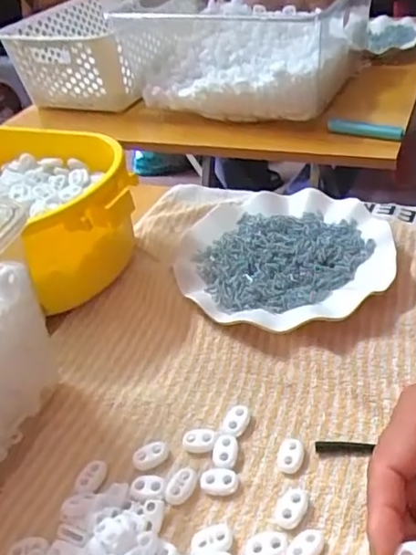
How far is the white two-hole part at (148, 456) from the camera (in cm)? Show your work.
Edges: (132, 463), (168, 448)
Physical size ~ 2.5 cm
Size in the image = sqrt((168 - 132)**2 + (463 - 448)**2) = 39 px
Focal length ~ 540 px
Distance from the camera = focal length * physical size / size in the image = 540 * 2.5 / 39 = 34.6 cm
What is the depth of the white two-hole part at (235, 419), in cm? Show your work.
Edges: (242, 405), (231, 435)
Physical size ~ 2.1 cm
Size in the image = sqrt((242 - 231)**2 + (435 - 405)**2) = 32 px
Distance from the camera = focal length * physical size / size in the image = 540 * 2.1 / 32 = 35.4 cm
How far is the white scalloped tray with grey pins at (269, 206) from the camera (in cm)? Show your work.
Edges: (176, 283), (392, 235)
Physical size ~ 19.5 cm
Size in the image = sqrt((392 - 176)**2 + (283 - 235)**2) = 221 px
Distance from the camera = focal length * physical size / size in the image = 540 * 19.5 / 221 = 47.6 cm
